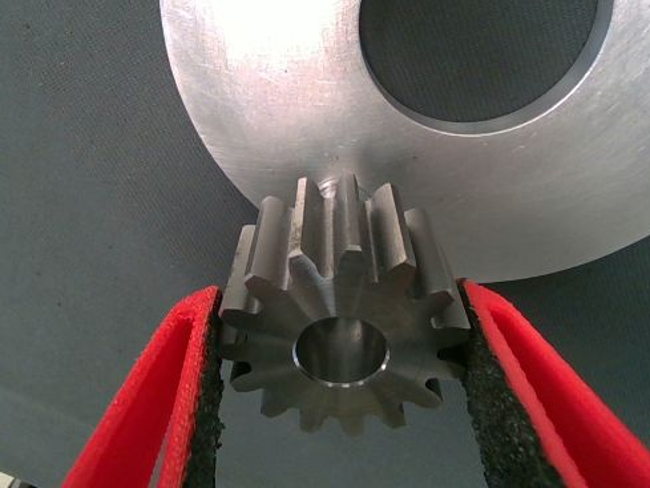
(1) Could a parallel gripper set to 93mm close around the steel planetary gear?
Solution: yes
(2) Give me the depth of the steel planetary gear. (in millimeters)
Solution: 81mm, roughly.
